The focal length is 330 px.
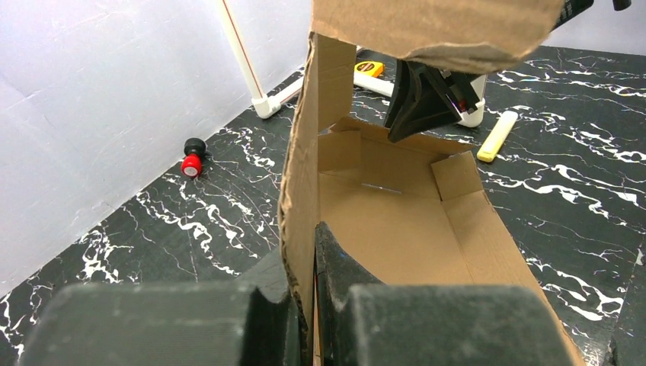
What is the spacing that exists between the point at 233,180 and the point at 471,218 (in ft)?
1.296

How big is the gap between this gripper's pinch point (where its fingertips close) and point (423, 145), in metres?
0.313

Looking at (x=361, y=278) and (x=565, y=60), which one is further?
(x=565, y=60)

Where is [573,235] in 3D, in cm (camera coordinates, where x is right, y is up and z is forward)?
(30.7, -5.9, 39.0)

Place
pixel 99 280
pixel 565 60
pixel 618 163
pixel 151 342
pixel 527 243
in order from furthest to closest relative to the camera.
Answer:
pixel 565 60
pixel 99 280
pixel 618 163
pixel 527 243
pixel 151 342

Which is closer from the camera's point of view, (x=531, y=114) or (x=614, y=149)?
(x=614, y=149)

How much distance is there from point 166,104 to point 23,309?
0.405 metres

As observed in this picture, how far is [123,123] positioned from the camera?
584 millimetres

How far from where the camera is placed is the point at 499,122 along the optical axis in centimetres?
53.1

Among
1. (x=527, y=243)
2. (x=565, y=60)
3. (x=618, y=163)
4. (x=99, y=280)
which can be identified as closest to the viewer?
(x=527, y=243)

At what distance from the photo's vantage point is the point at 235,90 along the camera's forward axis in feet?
2.386

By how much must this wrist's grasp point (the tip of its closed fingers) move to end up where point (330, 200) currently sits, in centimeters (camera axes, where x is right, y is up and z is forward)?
(2.0, -0.1, 27.2)

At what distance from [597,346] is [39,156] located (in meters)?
0.760

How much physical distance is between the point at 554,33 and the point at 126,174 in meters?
0.890

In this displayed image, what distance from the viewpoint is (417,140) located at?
0.413 meters

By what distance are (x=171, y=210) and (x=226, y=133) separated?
0.211 m

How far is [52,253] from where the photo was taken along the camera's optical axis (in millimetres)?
567

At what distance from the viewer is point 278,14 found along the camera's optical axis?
0.746 m

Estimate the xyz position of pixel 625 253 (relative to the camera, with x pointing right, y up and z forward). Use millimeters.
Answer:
(345, -75, 363)

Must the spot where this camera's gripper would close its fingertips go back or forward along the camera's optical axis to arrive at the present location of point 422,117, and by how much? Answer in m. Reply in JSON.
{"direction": "forward", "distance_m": 0.199}

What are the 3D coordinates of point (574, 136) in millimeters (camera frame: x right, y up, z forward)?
(388, 75, 490)

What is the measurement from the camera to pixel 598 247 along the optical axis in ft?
1.226

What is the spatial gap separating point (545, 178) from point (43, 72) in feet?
2.428

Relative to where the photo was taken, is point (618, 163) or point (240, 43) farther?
point (240, 43)

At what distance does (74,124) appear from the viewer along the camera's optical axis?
20.91 inches

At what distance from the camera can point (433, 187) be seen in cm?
45.5

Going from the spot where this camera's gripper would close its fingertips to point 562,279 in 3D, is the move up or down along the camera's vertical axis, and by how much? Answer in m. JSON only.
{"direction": "down", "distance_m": 0.085}
